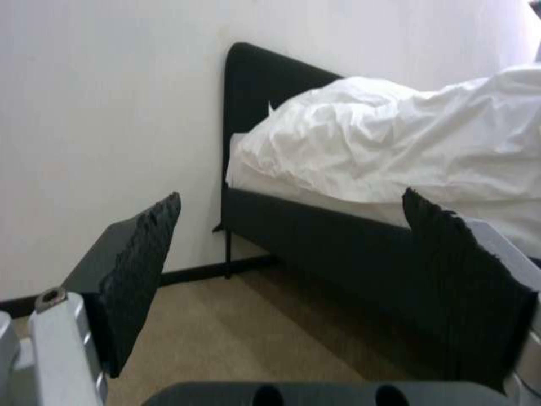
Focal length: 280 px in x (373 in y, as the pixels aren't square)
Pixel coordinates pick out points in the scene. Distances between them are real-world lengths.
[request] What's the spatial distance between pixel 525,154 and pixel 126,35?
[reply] 4.0 feet.
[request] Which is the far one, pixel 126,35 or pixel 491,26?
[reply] Pixel 491,26.
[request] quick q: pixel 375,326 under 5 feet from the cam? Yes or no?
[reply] Yes.
